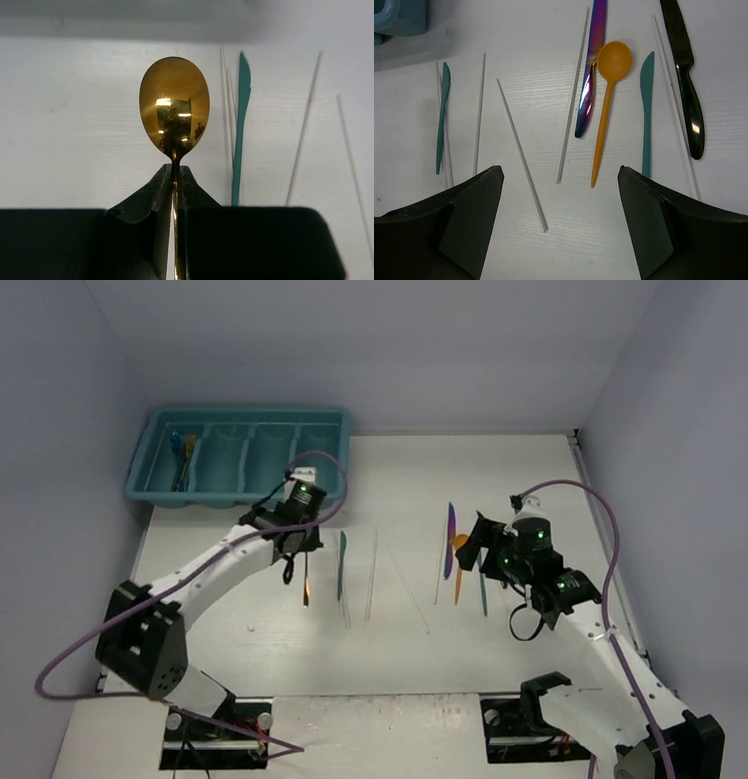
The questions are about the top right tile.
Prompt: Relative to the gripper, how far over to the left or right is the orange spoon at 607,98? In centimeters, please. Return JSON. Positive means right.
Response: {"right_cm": 5.7}

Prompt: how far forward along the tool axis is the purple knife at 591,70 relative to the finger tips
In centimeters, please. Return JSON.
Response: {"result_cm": 17.1}

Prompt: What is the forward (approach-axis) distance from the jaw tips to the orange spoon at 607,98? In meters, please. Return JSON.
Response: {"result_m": 0.134}

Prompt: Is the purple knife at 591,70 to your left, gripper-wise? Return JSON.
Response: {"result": false}

